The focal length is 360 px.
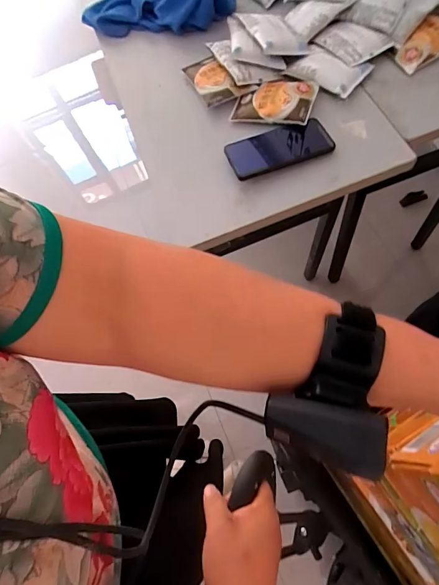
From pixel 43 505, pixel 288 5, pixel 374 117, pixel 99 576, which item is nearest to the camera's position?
pixel 43 505

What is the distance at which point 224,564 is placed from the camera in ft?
0.96

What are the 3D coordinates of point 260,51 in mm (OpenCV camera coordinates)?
(70, -405, 613)

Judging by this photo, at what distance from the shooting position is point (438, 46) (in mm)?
600

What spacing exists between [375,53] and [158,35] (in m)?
0.43

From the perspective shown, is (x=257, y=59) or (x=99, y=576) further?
(x=257, y=59)

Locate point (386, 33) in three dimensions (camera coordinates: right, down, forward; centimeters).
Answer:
(28.5, -44.2, 62.1)

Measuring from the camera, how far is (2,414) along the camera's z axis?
189 millimetres

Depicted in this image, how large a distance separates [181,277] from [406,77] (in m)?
0.62

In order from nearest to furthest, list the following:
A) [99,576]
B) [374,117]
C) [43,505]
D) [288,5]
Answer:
[43,505]
[99,576]
[374,117]
[288,5]

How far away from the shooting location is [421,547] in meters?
0.50

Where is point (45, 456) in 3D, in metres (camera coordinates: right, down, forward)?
(-0.098, 0.092, 0.205)

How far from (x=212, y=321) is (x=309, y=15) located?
685 millimetres

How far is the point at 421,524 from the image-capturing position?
1.526ft

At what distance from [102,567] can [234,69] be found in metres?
0.72

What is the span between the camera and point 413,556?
54.5cm

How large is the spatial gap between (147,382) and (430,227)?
102.2 centimetres

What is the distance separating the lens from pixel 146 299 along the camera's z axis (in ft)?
0.75

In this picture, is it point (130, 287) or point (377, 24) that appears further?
point (377, 24)

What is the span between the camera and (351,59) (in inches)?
23.84

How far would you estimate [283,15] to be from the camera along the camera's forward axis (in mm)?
687

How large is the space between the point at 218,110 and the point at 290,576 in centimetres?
122.1
